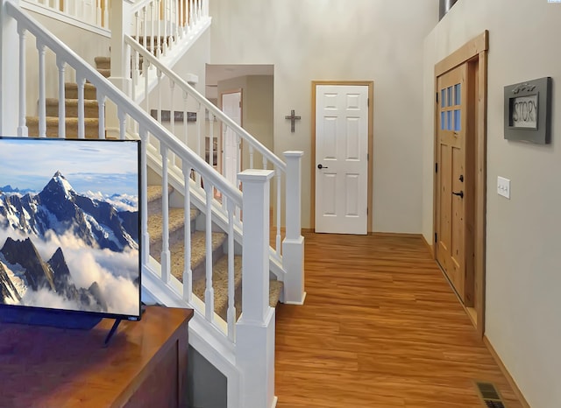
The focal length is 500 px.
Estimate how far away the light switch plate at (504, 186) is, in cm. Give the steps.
Endpoints: (503, 177), (503, 197)
True size ≈ 11.4 cm
Size in pixels = 197 - 177 = 20 px
Distance from the camera = focal length * true size / size in pixels = 500 * 11.4 / 20 = 285.0 cm
